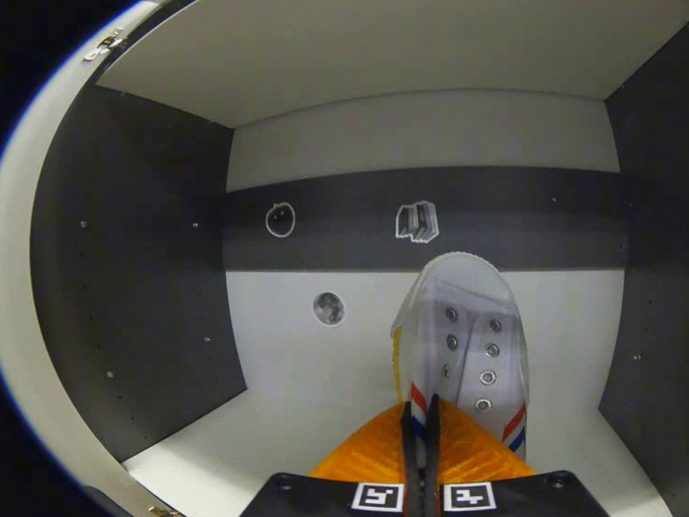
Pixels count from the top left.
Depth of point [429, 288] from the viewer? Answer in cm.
approximately 14.9 cm
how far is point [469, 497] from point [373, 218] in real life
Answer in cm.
approximately 28.2 cm
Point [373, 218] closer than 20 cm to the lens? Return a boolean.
false
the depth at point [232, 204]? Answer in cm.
approximately 37.7 cm
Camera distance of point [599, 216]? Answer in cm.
approximately 21.5 cm
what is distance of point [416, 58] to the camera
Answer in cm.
approximately 21.6 cm
